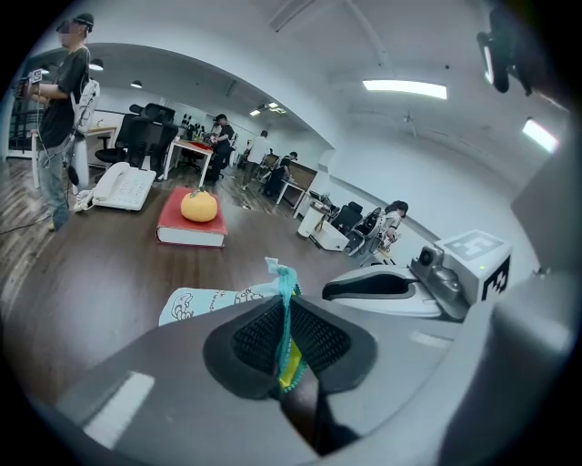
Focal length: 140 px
the surface at (401,261) or the surface at (305,137) farther away	surface at (305,137)
the surface at (279,184) distance from lens (m)	4.1
Euclidean distance the surface at (361,140) to the surface at (401,261) (m)	2.9
measured distance the surface at (279,184) to the surface at (305,137) (m)	1.9
